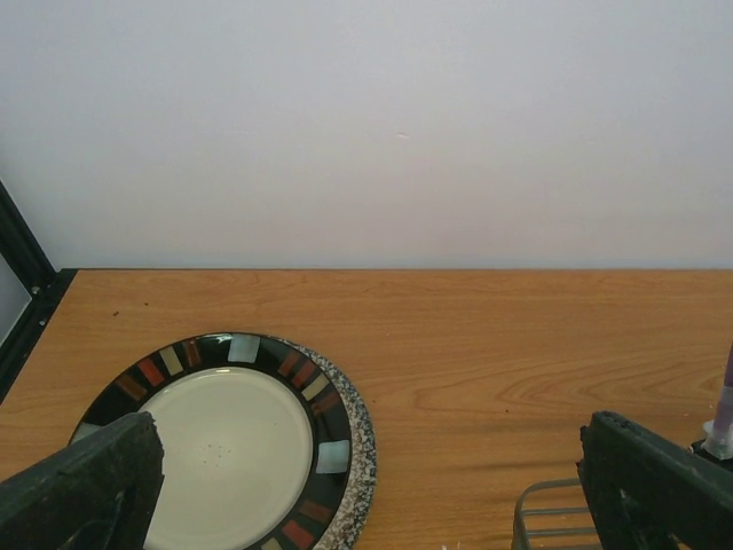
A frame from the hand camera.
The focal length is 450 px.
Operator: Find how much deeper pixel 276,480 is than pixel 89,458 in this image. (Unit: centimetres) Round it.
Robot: 28
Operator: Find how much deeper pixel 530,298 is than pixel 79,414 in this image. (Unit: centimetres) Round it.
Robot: 15
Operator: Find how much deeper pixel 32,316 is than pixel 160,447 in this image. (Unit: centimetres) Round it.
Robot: 46
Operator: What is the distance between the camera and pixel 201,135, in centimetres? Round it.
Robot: 48
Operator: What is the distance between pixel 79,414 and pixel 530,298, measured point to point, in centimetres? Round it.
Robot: 53
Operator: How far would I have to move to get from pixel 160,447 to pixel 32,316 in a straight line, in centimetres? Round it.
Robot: 59
